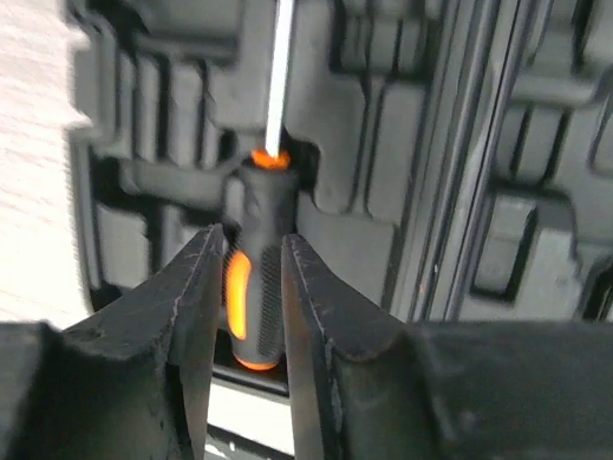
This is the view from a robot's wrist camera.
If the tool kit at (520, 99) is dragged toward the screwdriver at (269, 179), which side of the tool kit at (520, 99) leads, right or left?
left
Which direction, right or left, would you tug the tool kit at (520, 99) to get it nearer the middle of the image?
left
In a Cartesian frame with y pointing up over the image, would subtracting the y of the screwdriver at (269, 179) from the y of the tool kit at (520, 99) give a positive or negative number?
positive
